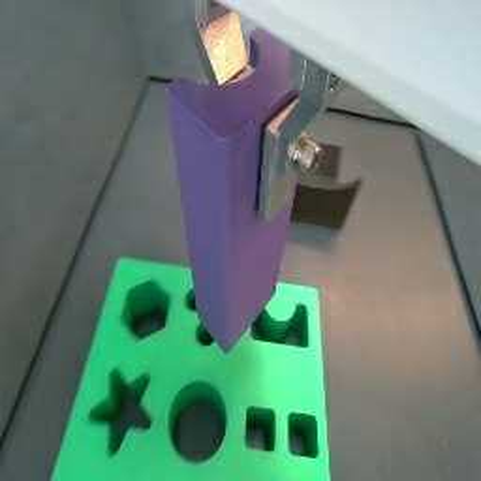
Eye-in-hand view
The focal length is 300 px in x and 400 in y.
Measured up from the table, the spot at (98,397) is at 4.9cm.
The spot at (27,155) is 11.1cm above the table.
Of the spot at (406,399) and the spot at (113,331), the spot at (113,331) is higher.
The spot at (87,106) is 8.1cm above the table.
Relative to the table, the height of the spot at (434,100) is 30.1cm.
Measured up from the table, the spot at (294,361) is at 4.8cm.
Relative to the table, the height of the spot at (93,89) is 8.5cm.
